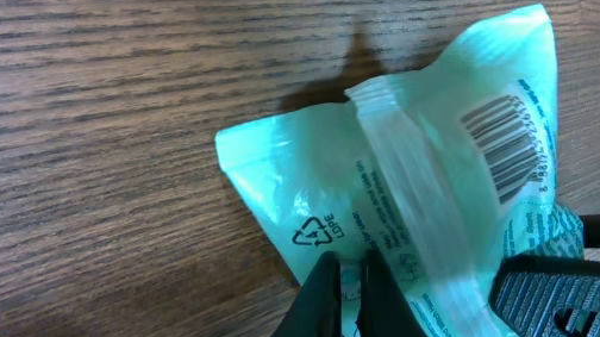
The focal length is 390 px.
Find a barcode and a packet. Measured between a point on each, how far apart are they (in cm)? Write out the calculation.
Barcode: at (497, 123), depth ≈ 8.9 cm
Packet: at (406, 172), depth ≈ 8.7 cm
Difference across the image ≈ 2.4 cm
Depth difference = 8.9 - 8.7 = 0.2 cm
Straight-line distance = sqrt(difference across the image^2 + depth difference^2) = sqrt(2.4^2 + 0.2^2) = 2.4 cm
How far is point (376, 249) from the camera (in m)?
0.09
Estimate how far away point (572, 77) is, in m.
0.17
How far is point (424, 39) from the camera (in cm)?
12.0
